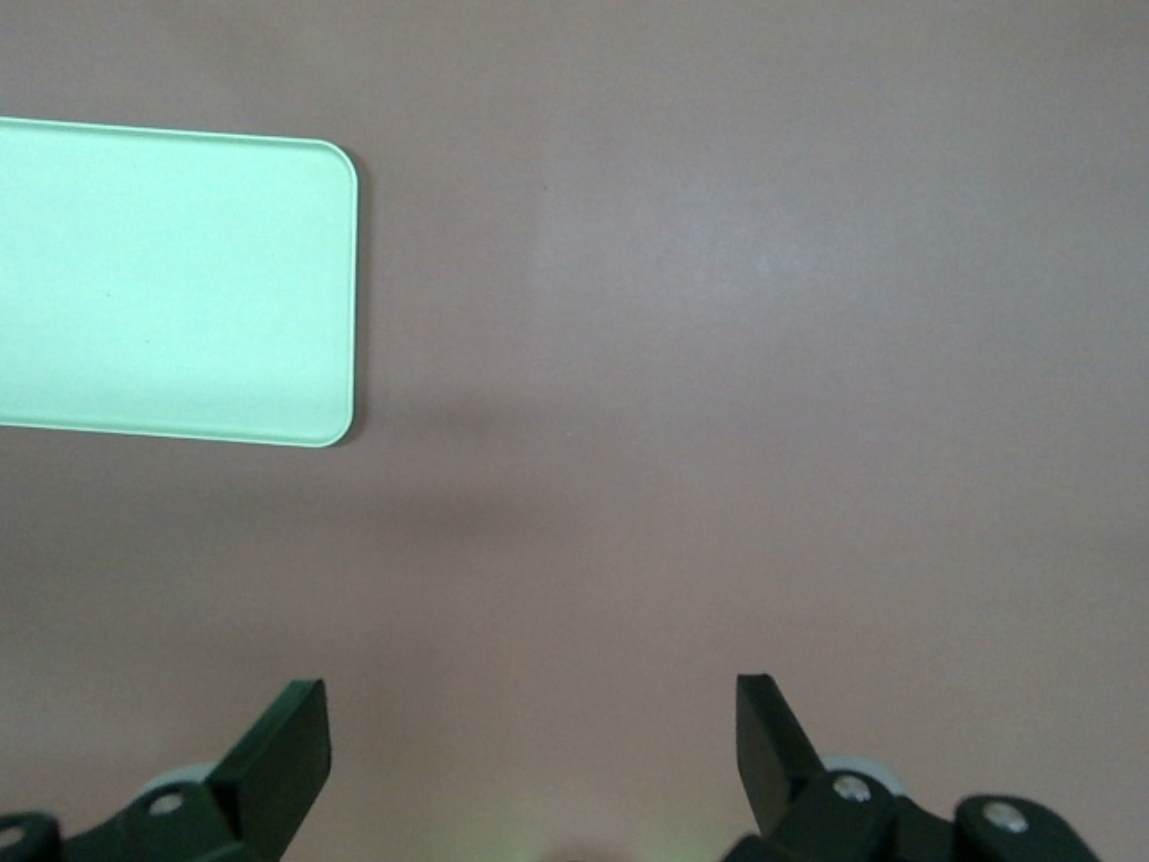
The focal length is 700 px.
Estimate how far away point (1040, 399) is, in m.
0.62
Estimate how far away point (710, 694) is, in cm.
67.7
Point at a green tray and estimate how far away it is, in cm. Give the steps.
Position in the image: (176, 264)
Edges: (164, 435), (186, 131)
Span in pixels = √((186 - 164)² + (435 - 131)²) = 305 px
Physical span ≈ 27.0 cm
Distance from the camera = focal length · physical span / span in pixels = 700 · 27.0 / 305 = 62.0 cm
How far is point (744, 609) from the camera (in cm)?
66.1
